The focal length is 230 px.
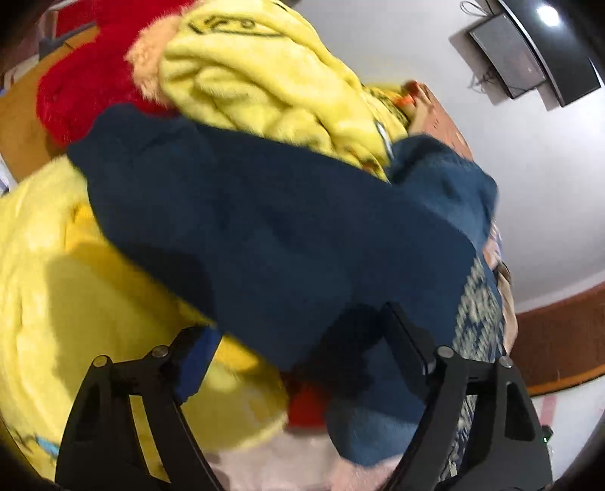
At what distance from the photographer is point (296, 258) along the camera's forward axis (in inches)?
5.02

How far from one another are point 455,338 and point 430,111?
1.162 feet

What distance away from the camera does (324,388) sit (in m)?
0.12

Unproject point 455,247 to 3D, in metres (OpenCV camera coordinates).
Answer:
(0.115, 0.004, 0.149)

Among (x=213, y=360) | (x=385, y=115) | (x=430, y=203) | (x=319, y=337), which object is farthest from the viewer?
(x=385, y=115)

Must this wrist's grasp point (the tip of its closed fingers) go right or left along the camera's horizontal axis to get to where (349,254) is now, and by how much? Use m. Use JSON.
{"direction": "right", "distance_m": 0.027}

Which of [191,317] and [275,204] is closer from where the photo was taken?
[191,317]

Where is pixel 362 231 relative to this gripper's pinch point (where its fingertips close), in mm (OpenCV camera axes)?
(36, -42, 10)

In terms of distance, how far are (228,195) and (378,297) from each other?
4.19 inches

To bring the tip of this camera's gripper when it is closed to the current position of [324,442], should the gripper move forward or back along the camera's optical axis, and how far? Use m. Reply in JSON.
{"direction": "forward", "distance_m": 0.022}

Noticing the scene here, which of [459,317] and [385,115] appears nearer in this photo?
[459,317]

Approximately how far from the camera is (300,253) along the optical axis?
131 mm

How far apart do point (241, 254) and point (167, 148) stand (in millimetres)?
86

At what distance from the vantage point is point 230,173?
13.2 centimetres

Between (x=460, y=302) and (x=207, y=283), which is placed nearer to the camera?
(x=207, y=283)

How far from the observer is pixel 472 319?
0.15m

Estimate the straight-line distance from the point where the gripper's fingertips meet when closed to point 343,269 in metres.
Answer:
0.03

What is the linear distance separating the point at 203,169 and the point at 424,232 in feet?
0.49

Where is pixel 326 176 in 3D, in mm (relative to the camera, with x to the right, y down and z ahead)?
(14, -43, 145)

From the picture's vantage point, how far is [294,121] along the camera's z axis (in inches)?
6.31

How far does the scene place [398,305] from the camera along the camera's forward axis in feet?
0.34

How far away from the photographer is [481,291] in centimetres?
15.7

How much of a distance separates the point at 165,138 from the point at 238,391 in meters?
0.16

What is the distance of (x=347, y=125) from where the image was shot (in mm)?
184

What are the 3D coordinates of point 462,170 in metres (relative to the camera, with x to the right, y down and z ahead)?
(0.151, -0.069, 0.175)

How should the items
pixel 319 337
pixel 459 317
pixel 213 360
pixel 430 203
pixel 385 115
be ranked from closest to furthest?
pixel 213 360
pixel 319 337
pixel 459 317
pixel 430 203
pixel 385 115

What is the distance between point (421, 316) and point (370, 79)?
50.93 inches
